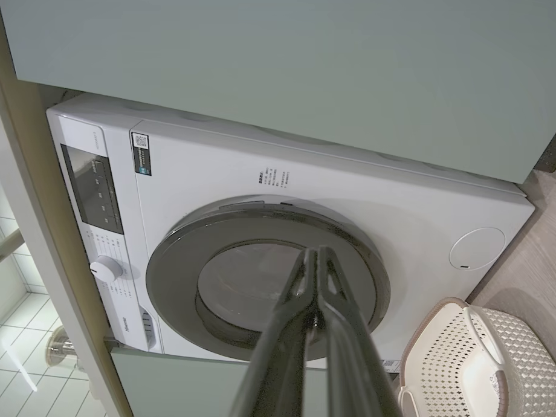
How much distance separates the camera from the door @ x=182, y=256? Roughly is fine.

The camera is 0.56 metres from the door @ x=182, y=256.

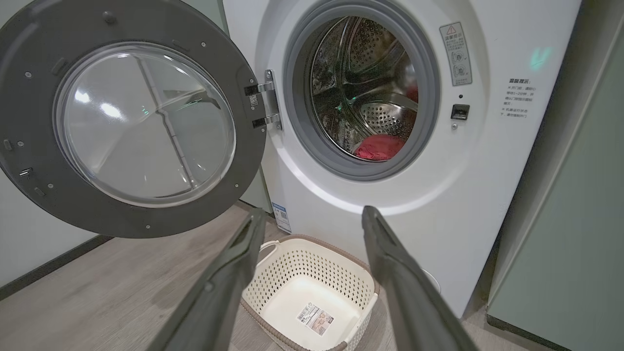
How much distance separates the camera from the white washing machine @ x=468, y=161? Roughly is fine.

The camera is 0.36 metres from the white washing machine @ x=468, y=161.

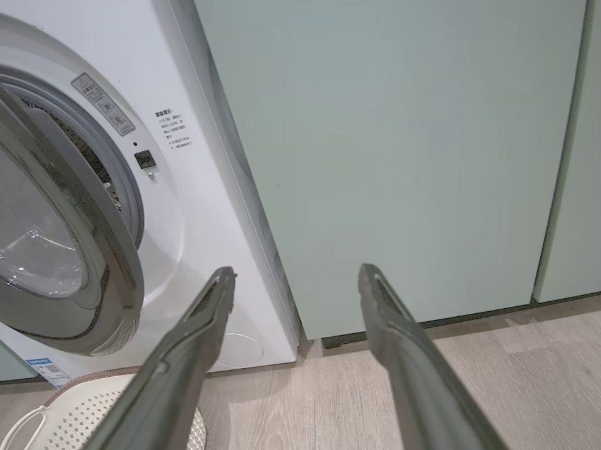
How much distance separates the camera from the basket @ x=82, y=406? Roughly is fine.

The camera is 0.56 metres from the basket @ x=82, y=406.

